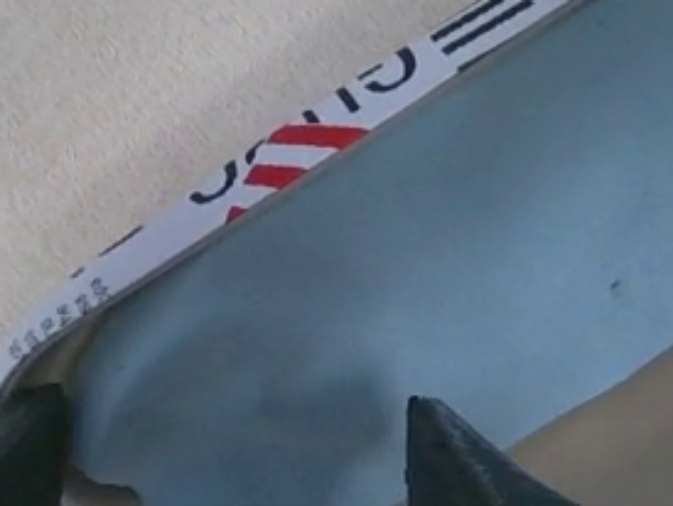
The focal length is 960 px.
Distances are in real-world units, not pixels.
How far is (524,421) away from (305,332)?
0.043 m

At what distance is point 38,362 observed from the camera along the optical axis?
131mm

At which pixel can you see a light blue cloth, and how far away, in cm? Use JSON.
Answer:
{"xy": [517, 224], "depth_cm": 14.7}

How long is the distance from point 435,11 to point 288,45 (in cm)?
2.9

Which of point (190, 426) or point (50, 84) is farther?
point (50, 84)

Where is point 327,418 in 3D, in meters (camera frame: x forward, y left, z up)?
(0.149, 0.002, -0.026)

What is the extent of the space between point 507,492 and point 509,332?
0.176 ft

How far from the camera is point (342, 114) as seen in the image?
0.123 metres

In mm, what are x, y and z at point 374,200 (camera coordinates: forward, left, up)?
(139, -5, 8)

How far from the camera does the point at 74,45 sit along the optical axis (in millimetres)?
182

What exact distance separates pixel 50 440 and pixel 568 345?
0.082m

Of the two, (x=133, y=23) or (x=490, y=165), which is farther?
(x=133, y=23)

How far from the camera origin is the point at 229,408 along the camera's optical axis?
0.470ft

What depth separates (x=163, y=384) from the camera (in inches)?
5.46

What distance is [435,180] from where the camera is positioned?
5.55 inches

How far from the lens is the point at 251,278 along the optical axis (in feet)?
0.449

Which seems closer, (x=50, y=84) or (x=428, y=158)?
(x=428, y=158)

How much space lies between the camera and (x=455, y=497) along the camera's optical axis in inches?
4.22
